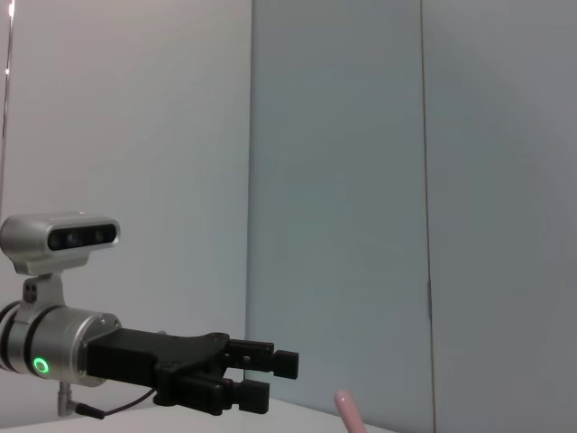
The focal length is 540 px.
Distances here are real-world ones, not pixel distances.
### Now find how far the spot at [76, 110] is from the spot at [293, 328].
Roughly 49.3 centimetres in a straight line.

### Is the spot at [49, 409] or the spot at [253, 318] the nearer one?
The spot at [49, 409] is nearer.

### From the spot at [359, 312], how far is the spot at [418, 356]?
Roughly 11.6 centimetres.

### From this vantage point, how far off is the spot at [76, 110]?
85.5 centimetres from the camera.

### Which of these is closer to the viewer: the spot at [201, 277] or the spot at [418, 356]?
The closer one is the spot at [418, 356].

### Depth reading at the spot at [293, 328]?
The camera is 92.0 centimetres from the spot at [293, 328].

